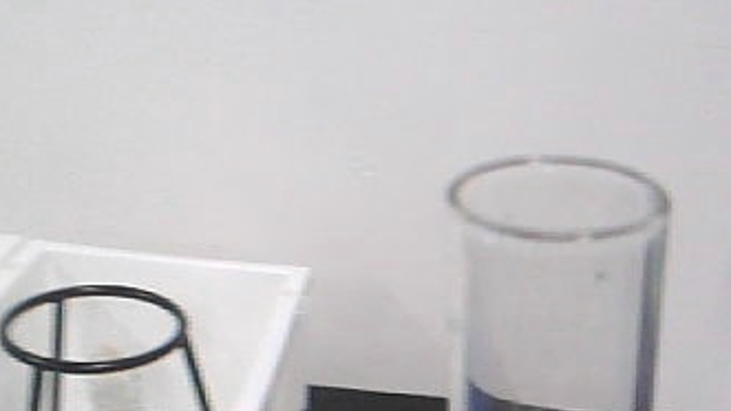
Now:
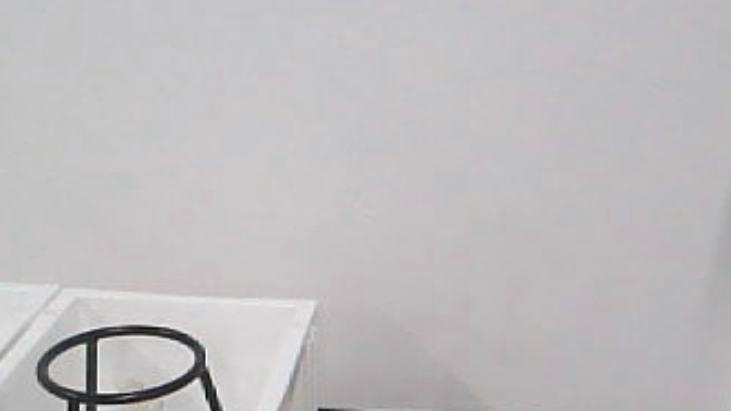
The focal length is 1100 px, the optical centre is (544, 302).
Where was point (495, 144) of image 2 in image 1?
[511, 109]
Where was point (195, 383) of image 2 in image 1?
[176, 354]
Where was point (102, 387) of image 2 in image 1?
[71, 354]
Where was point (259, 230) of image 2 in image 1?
[249, 190]
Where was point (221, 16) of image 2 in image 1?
out of view
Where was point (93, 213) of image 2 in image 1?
[67, 162]
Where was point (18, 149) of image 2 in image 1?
out of view
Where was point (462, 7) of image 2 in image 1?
out of view
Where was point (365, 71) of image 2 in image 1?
[374, 21]
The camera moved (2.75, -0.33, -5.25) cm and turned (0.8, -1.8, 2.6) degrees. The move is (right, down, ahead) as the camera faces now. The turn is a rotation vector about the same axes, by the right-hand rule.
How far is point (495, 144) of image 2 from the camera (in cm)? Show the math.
In image 1: (511, 109)
Lens distortion: small
Without the rotation = (511, 109) rotated by (-0.8, 1.8, -2.6) degrees = (537, 126)
Disparity in x = 537 - 495 = 42 px
Pixels from centre = 537 - 544 = -7 px
Depth = (focal length * move right - pixels from centre * move ahead) / disparity = (1100 * 2.75 - (-7) * (-5.25)) / 42 = (3025 - 36.75) / 42 = 2988.25 / 42 = 71.1 cm
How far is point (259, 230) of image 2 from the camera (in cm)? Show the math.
In image 1: (249, 190)
Lens distortion: small
Without the rotation = (249, 190) rotated by (-0.8, 1.8, -2.6) degrees = (282, 219)
Disparity in x = 282 - 259 = 23 px
Pixels from centre = 282 - 544 = -262 px
Depth = (focal length * move right - pixels from centre * move ahead) / disparity = (1100 * 2.75 - (-262) * (-5.25)) / 23 = (3025 - 1375.5) / 23 = 1649.5 / 23 = 71.7 cm
